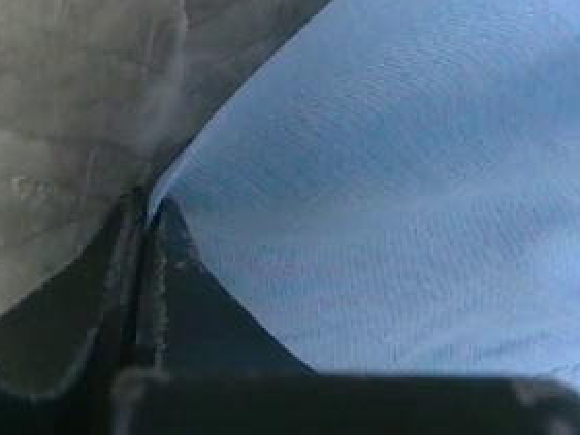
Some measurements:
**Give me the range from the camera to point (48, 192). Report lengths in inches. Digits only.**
5.7

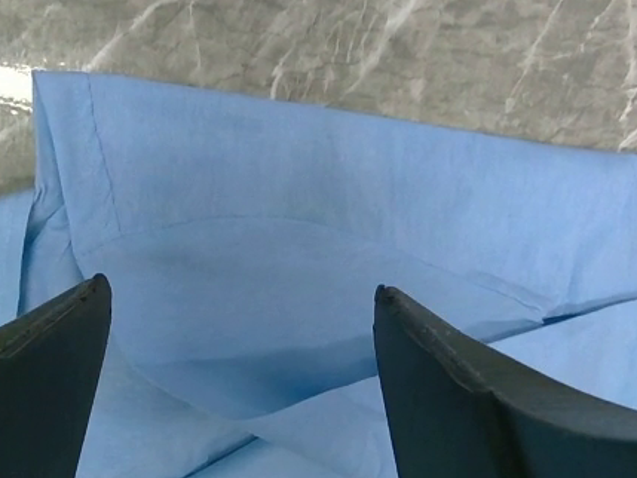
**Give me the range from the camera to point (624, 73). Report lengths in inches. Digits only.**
12.9

